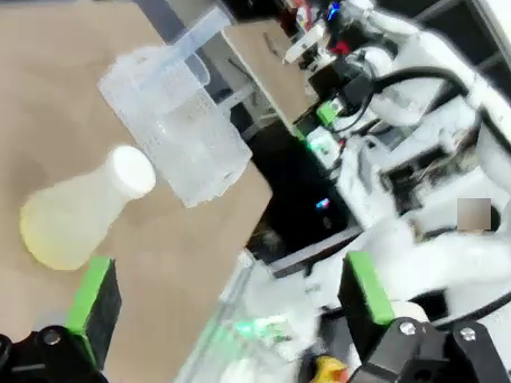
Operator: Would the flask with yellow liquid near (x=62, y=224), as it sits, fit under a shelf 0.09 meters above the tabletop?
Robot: no
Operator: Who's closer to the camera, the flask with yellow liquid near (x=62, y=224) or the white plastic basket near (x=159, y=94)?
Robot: flask with yellow liquid
